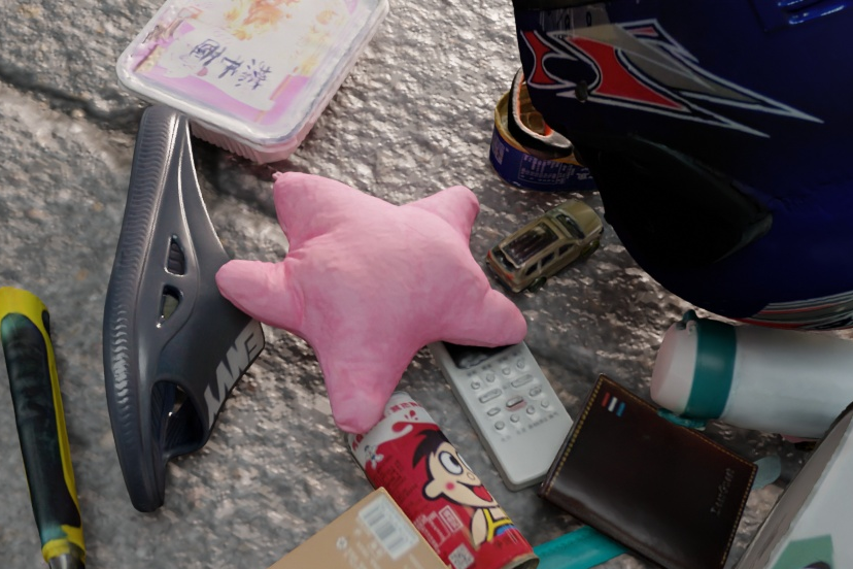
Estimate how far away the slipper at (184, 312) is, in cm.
57.4
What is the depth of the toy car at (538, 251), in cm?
66.4
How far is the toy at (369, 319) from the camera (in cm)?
58.6
